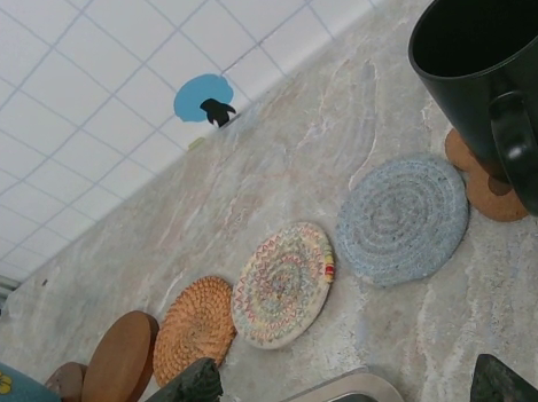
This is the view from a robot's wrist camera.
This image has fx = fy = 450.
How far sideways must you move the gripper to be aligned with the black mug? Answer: 0.074m right
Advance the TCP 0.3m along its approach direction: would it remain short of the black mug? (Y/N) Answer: N
